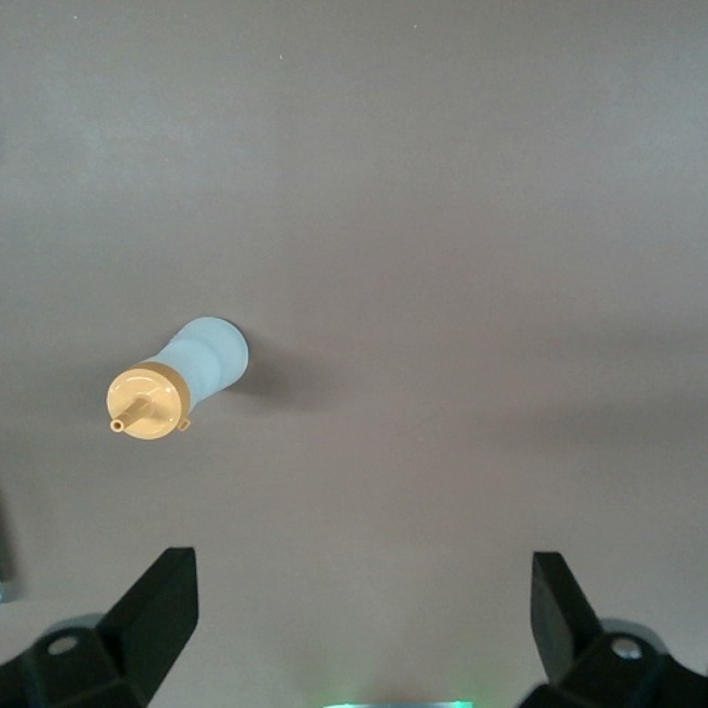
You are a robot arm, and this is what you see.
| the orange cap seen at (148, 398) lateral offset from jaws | 16.8 cm left |
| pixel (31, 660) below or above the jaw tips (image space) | below |
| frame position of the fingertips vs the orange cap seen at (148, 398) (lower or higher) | lower |
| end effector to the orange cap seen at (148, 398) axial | 23.8 cm |
